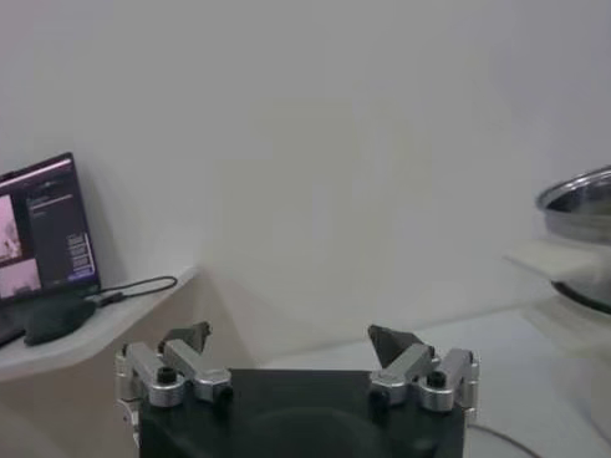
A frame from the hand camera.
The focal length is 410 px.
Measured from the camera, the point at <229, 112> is 70.6 centimetres away.
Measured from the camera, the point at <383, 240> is 70.5 centimetres away.
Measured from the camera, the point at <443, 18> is 64.9 centimetres away.
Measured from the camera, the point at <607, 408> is 36.6 centimetres away.
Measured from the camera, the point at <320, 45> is 67.4 centimetres away.
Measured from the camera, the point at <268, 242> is 72.8 centimetres away.
